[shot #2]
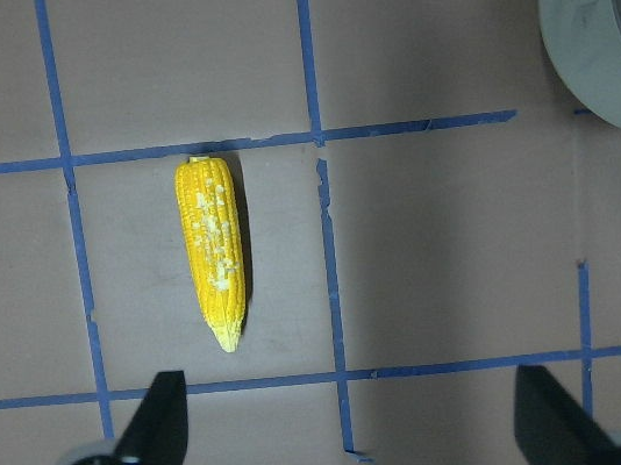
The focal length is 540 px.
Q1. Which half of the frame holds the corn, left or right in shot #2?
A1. left

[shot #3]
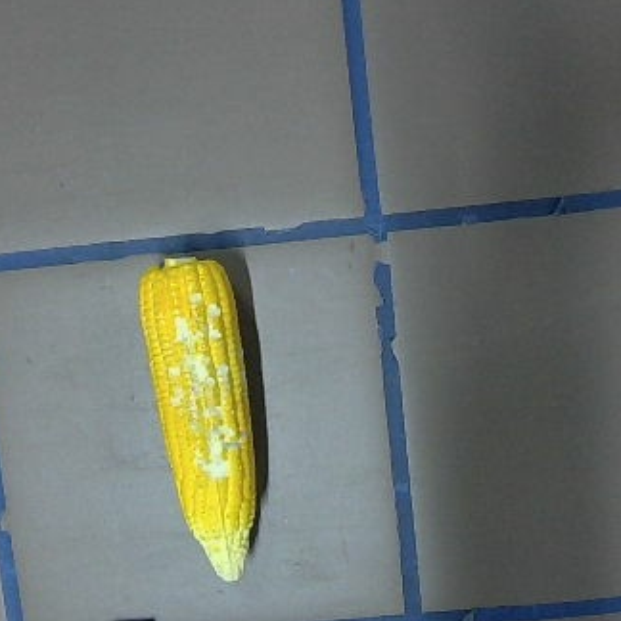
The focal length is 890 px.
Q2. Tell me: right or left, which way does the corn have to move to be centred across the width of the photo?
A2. right

